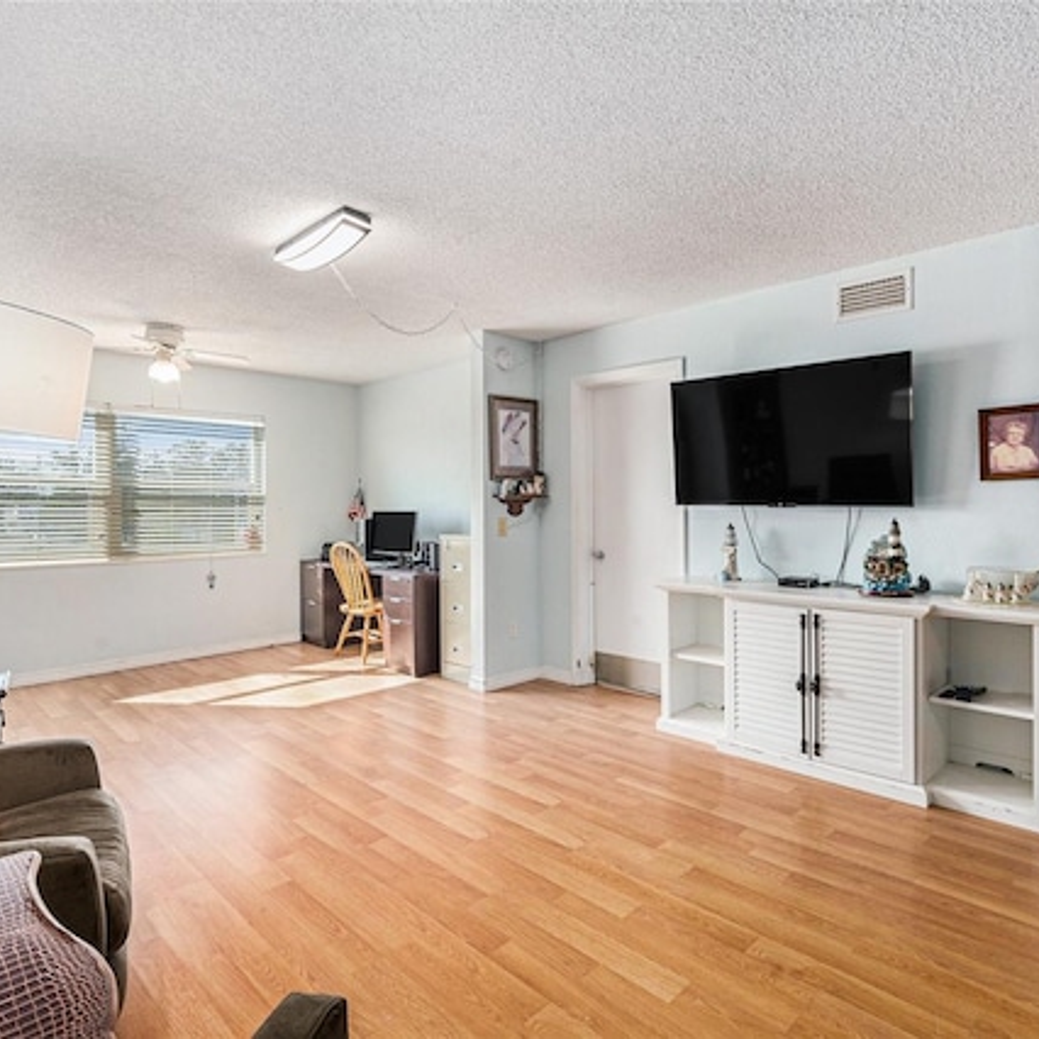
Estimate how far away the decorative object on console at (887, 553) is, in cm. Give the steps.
Edges: (893, 518), (892, 596)
Real size ~ 37.3 cm
Size in pixels = sqrt((893 - 892)**2 + (596 - 518)**2) = 78 px
Focal length ~ 680 px
Depth = focal length * real size / size in pixels = 680 * 37.3 / 78 = 325.2 cm
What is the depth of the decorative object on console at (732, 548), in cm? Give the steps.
Edges: (728, 522), (732, 582)
Real size ~ 34.6 cm
Size in pixels = sqrt((732 - 728)**2 + (582 - 522)**2) = 60 px
Depth = focal length * real size / size in pixels = 680 * 34.6 / 60 = 392.1 cm
